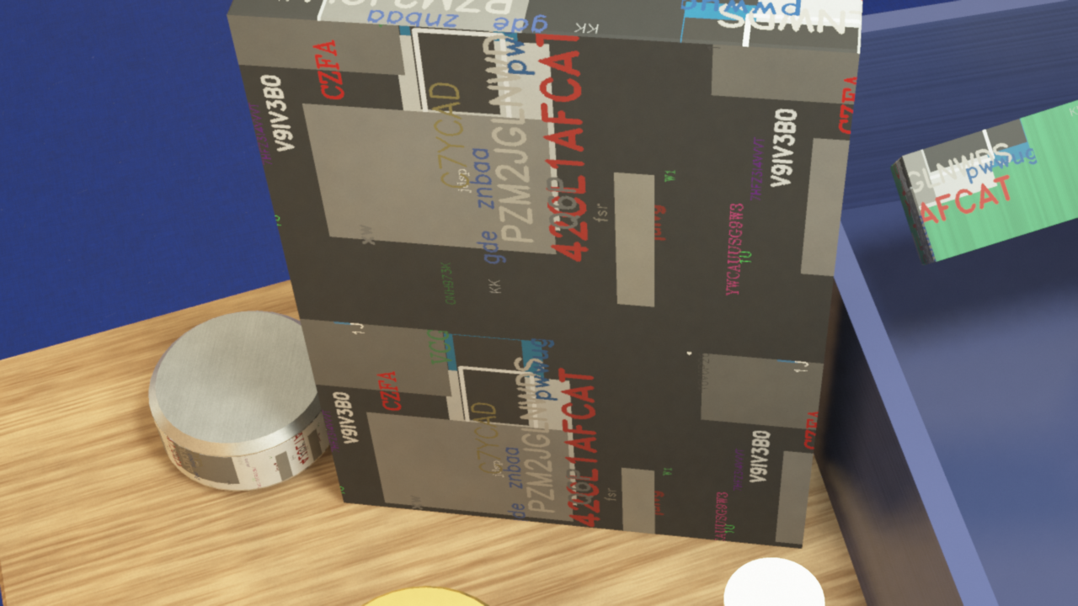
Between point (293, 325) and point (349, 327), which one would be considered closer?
point (349, 327)

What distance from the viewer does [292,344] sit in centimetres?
79.6

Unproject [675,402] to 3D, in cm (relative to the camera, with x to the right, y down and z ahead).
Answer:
(5.4, 4.0, 68.5)

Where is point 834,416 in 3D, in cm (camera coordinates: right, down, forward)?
(12.6, 4.8, 73.2)

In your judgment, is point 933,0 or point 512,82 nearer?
point 512,82

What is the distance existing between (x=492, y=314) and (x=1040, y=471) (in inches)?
10.75

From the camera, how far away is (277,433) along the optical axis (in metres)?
0.763

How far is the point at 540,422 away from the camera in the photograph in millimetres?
709

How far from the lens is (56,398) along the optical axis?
82.7cm

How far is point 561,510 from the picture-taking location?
2.477ft

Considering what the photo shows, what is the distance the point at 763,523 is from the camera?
0.739 meters

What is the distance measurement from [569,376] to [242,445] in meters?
0.166

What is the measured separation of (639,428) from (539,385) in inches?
1.82

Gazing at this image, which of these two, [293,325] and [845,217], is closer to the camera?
[293,325]

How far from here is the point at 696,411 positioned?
68.7 cm

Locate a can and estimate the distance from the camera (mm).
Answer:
(239, 401), 775 mm

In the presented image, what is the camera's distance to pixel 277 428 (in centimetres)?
76.4

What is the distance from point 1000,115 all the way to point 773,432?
252 millimetres
